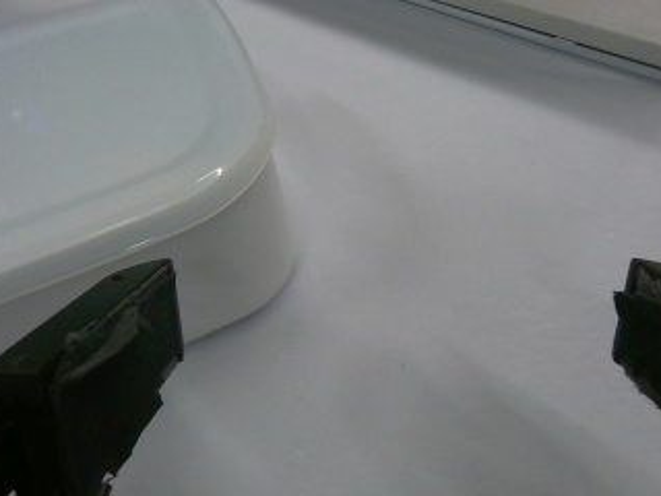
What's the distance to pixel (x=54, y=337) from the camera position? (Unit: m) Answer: ~0.065 m.
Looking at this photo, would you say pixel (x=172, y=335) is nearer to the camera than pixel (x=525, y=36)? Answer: Yep.
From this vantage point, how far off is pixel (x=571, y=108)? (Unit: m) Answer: ~0.190 m.
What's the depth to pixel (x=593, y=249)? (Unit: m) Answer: ~0.151 m.
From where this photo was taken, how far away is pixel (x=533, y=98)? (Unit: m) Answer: ~0.198 m.
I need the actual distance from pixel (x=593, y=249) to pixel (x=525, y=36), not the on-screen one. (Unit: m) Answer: ~0.128 m.
